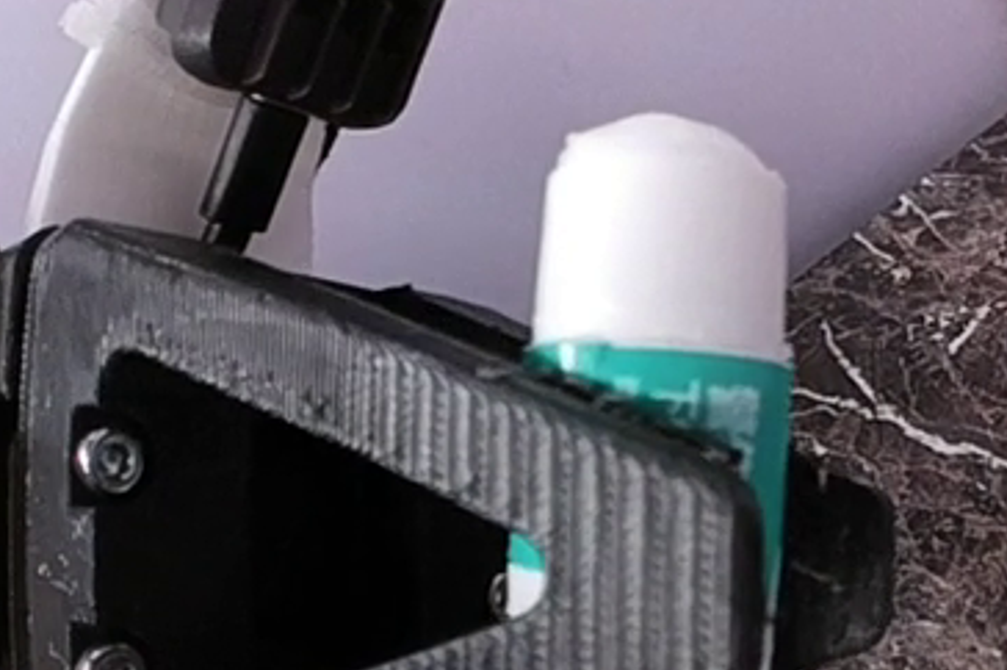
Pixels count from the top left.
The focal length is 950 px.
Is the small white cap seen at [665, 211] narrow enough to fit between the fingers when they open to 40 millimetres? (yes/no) yes
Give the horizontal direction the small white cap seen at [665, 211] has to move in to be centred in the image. left
